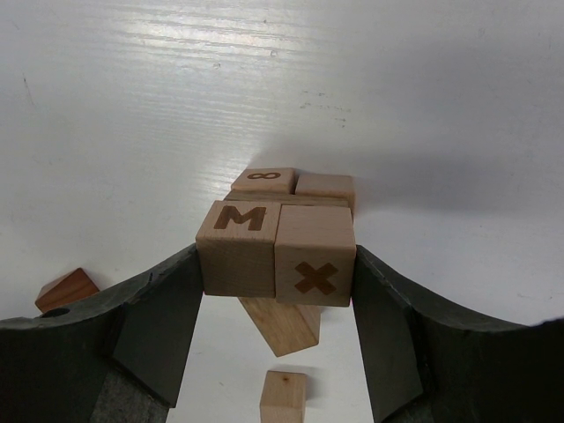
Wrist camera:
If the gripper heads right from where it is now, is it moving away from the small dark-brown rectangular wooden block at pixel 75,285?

yes

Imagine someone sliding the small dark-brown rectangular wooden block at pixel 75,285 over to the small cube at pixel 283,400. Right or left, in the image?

right

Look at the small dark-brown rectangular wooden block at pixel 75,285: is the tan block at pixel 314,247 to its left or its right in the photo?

right

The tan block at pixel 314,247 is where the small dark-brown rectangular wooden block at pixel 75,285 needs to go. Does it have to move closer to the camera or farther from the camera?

closer

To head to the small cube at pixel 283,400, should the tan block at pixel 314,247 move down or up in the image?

down

